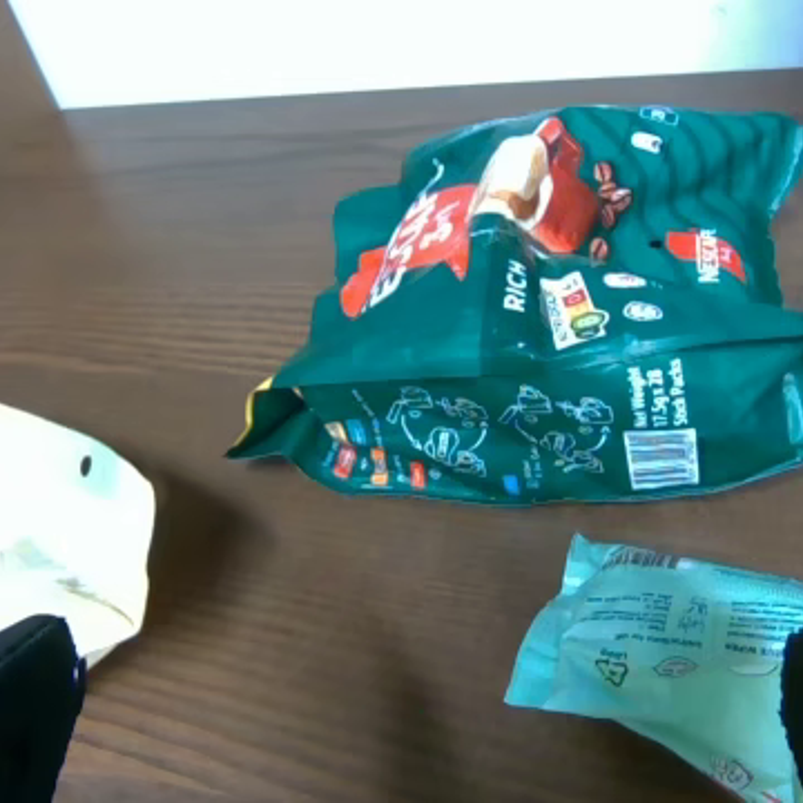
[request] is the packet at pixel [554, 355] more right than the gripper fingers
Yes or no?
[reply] Yes.
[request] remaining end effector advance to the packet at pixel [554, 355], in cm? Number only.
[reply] 14.4
